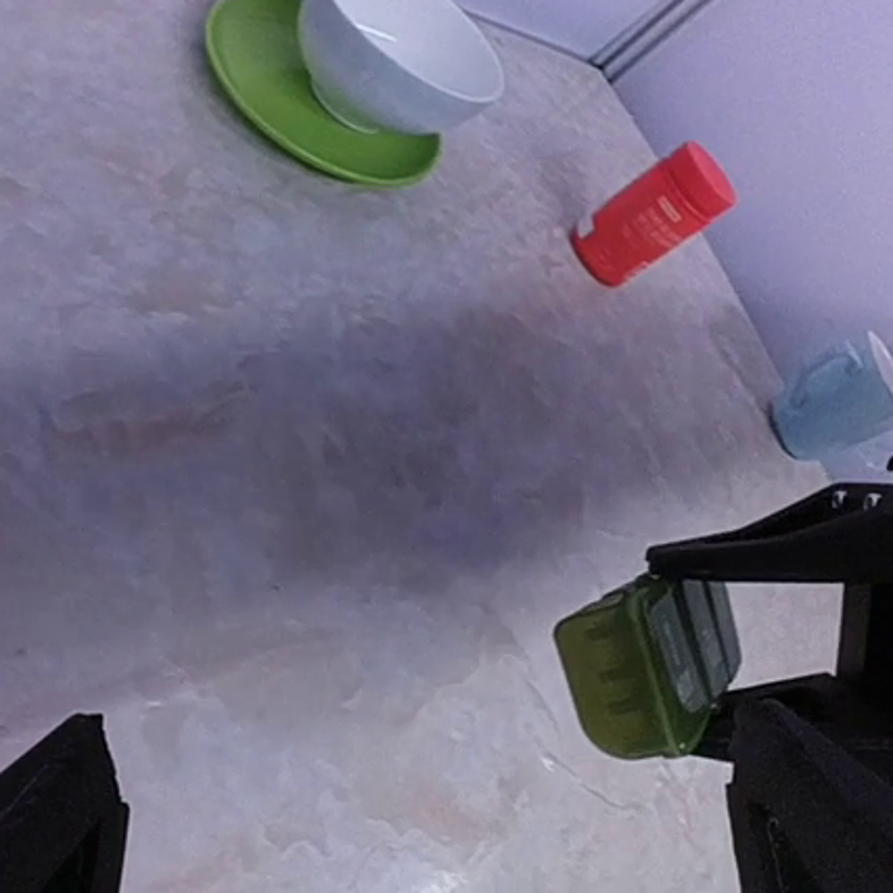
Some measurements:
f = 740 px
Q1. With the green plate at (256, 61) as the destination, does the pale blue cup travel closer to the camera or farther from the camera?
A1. closer

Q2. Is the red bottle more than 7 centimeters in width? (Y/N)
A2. N

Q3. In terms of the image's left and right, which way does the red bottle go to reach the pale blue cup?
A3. right

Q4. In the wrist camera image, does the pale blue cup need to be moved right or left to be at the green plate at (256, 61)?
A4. left

